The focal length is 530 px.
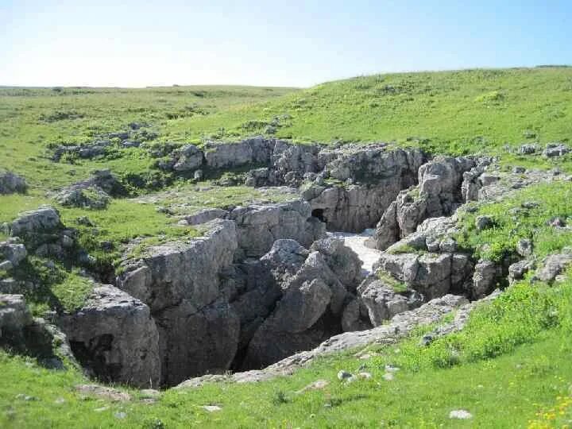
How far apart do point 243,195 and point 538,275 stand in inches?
1130

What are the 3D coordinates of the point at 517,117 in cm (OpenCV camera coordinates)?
(2609, -1097, 5941)

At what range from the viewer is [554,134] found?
5175cm

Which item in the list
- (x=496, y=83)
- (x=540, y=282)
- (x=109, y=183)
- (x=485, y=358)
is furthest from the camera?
(x=496, y=83)

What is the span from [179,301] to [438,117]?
47.0 m

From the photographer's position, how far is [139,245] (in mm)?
30688

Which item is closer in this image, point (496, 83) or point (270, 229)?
point (270, 229)

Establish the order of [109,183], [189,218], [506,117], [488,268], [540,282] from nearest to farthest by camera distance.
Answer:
[540,282]
[488,268]
[189,218]
[109,183]
[506,117]

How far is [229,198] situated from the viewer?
149ft

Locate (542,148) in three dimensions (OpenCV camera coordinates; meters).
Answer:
(23.78, -6.16, 48.94)

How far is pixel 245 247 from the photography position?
39812 mm

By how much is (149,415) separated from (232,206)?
91.1 feet

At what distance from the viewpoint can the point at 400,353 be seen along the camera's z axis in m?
18.9

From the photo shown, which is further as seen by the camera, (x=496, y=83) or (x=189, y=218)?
(x=496, y=83)

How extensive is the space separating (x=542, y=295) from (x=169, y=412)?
13.4m

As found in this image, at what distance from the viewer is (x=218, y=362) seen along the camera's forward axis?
2983cm

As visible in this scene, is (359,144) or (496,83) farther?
(496,83)

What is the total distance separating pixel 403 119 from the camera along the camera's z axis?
66625 mm

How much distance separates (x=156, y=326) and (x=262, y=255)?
13.2m

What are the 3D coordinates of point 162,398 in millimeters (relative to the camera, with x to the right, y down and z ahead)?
(-4097, 6099, 17484)

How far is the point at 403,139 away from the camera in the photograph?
57.9 metres

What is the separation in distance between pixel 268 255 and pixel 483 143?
29.7 meters

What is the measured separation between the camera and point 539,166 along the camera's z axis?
45.0 metres
